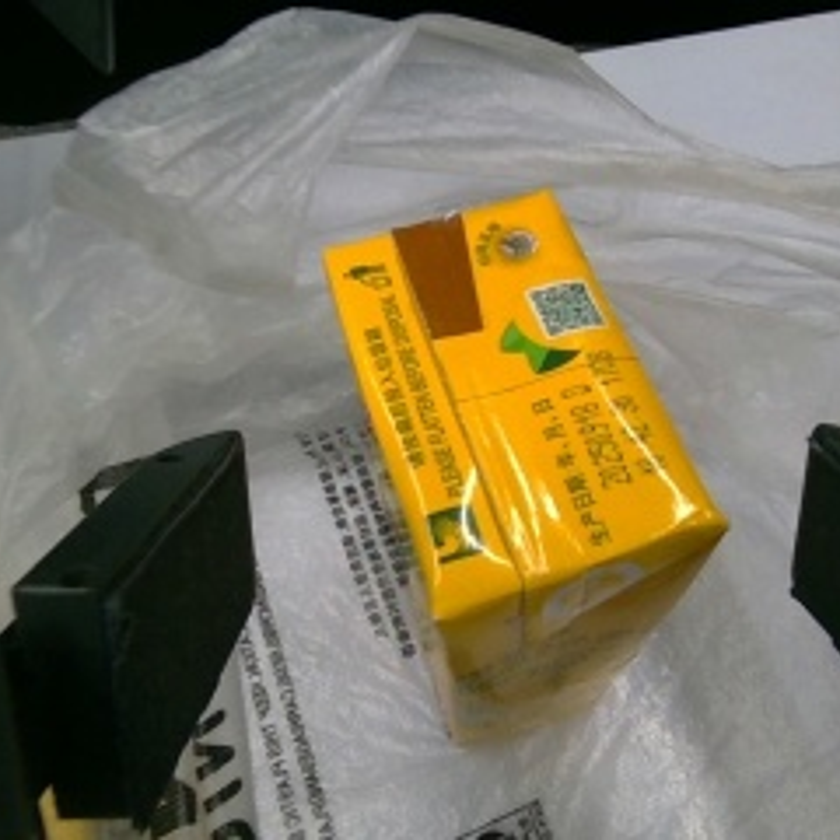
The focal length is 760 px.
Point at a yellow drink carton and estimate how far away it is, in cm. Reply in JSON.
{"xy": [568, 523], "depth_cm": 9.6}
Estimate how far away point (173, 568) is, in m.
0.073
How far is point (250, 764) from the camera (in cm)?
17.9
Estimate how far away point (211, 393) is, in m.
0.198
